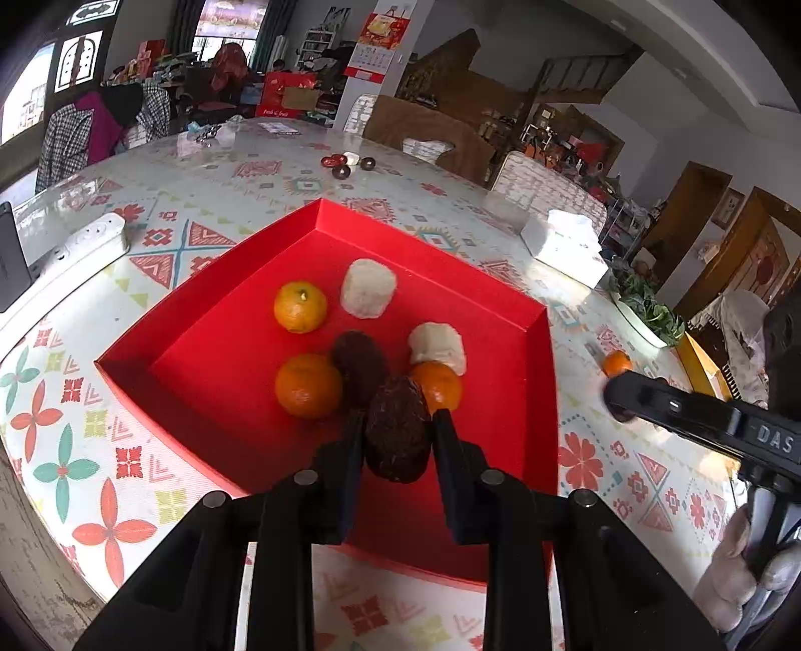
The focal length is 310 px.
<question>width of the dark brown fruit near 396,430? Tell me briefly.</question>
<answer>I'd say 2 centimetres.</answer>
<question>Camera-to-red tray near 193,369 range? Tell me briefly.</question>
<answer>14 centimetres from the camera.</answer>
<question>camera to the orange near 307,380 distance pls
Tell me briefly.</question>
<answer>I'd say 14 centimetres.</answer>
